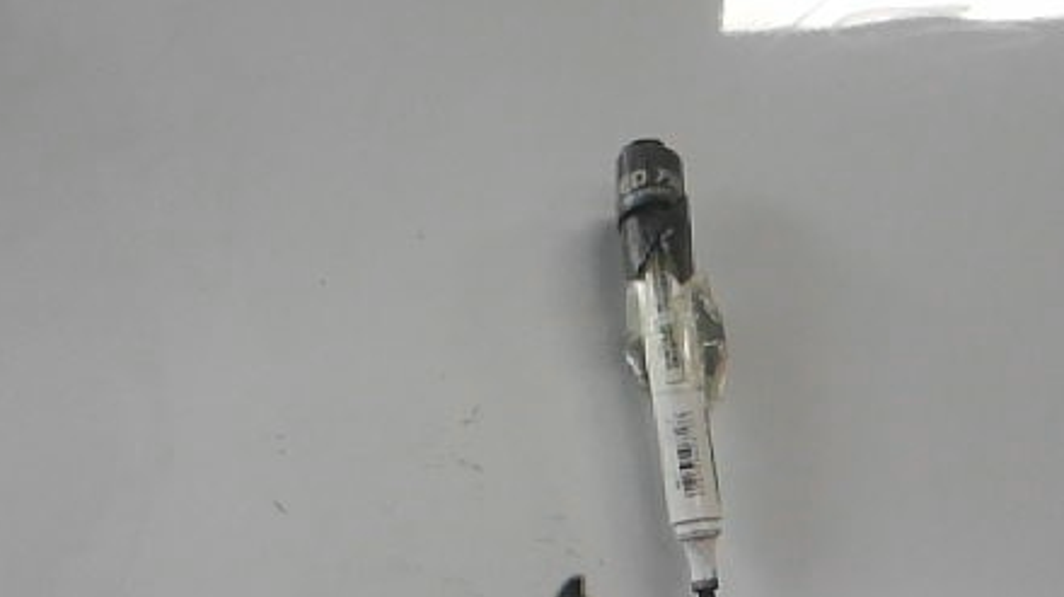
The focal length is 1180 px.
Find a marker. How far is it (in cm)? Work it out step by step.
Location: (675, 375)
Edge pixels: (660, 141), (693, 592)
Apparent span = √((693 - 660)² + (592 - 141)²) = 452 px
Real span ≈ 12.8 cm
Depth = focal length × real span / apparent span = 1180 × 12.8 / 452 = 33.4 cm
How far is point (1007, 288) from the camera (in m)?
0.351
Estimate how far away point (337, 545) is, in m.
0.348
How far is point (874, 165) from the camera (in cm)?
36.3
